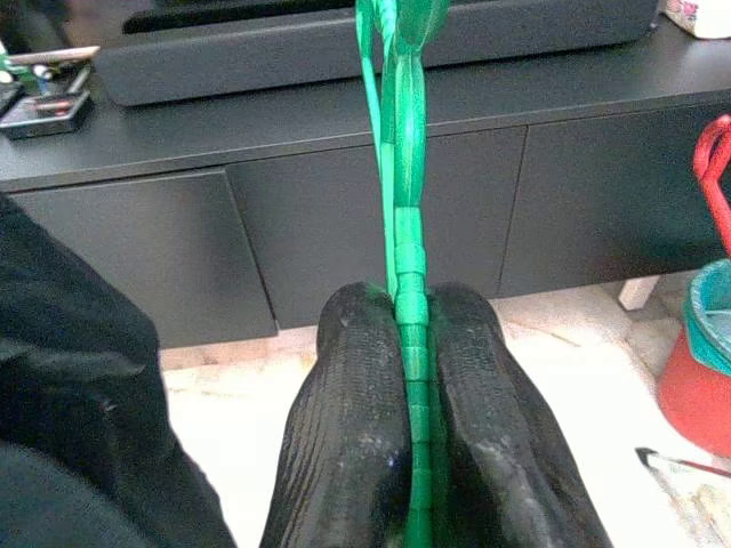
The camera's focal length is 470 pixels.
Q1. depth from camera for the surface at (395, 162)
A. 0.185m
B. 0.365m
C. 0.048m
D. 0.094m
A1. D

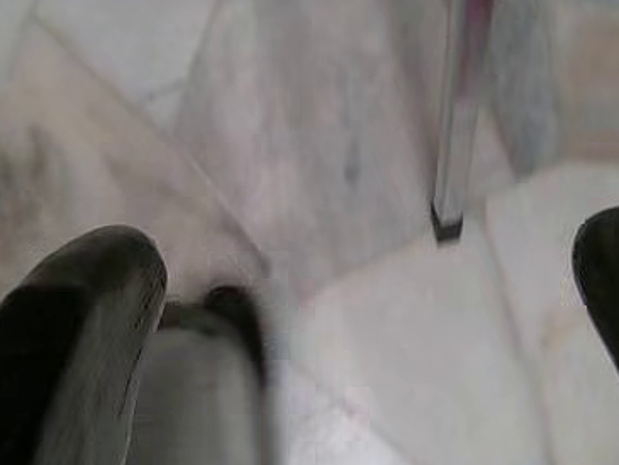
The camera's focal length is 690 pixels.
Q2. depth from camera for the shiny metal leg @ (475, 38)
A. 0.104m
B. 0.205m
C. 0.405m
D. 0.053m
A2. C

